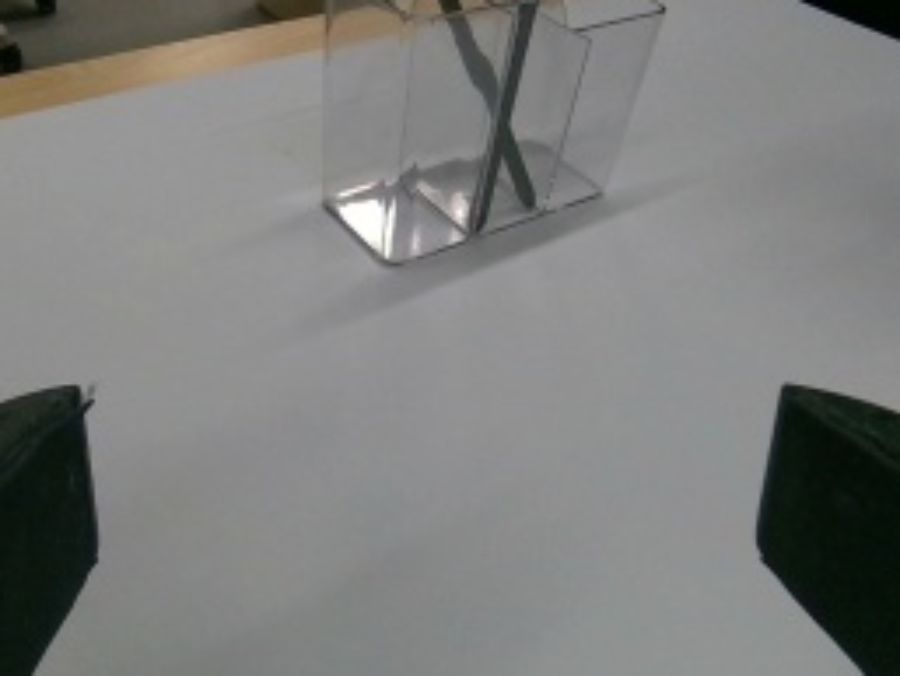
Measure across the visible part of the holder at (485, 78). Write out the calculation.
Real span ≈ 13.2 cm
Edges: (328, 106), (629, 112)
Apparent span = sqrt((629 - 328)^2 + (112 - 106)^2) = 301 px
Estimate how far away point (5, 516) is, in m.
0.070
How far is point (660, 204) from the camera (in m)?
0.358
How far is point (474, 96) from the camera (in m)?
0.274
